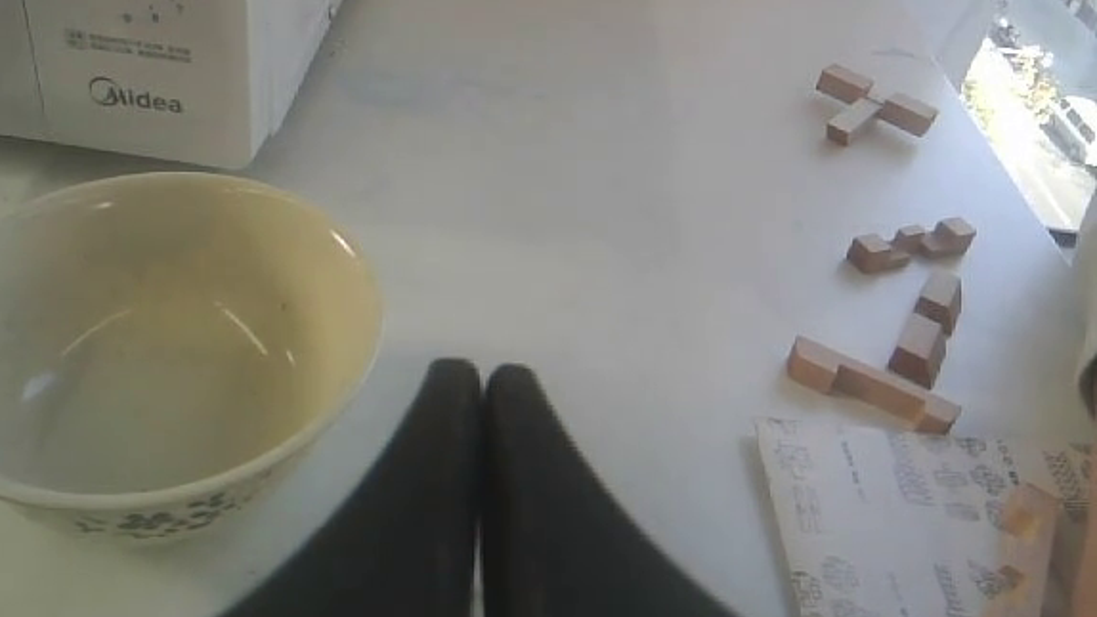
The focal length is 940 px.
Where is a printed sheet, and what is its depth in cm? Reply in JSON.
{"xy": [906, 528], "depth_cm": 29.6}
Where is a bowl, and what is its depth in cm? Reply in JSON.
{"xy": [132, 335], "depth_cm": 31.9}
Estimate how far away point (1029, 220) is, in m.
0.446
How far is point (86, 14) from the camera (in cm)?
34.6
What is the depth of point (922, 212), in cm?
44.4
